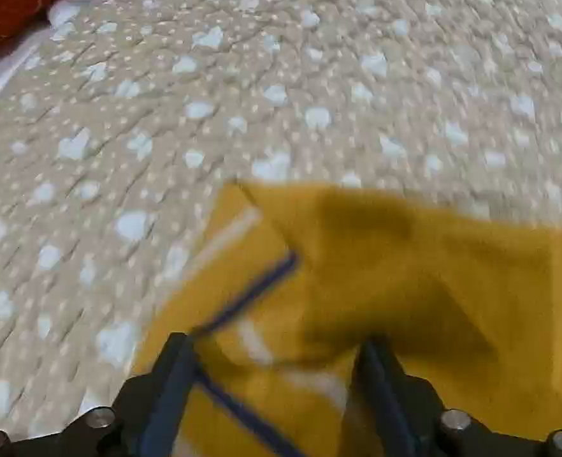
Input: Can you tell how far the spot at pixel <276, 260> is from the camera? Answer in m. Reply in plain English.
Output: The range from the camera to the spot at pixel <276, 260> is 0.127 metres.
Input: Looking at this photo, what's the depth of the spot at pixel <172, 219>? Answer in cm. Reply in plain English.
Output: Relative to the camera, the spot at pixel <172, 219> sits at a depth of 14.1 centimetres.
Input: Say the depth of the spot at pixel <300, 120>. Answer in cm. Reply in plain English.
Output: The spot at pixel <300, 120> has a depth from the camera of 16.4 centimetres.
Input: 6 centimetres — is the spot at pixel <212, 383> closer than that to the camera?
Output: No
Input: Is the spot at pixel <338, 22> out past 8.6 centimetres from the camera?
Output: Yes
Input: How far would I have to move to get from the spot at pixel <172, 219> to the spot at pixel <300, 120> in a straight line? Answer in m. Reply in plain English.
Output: A string stretched from the spot at pixel <172, 219> to the spot at pixel <300, 120> would measure 0.068 metres.
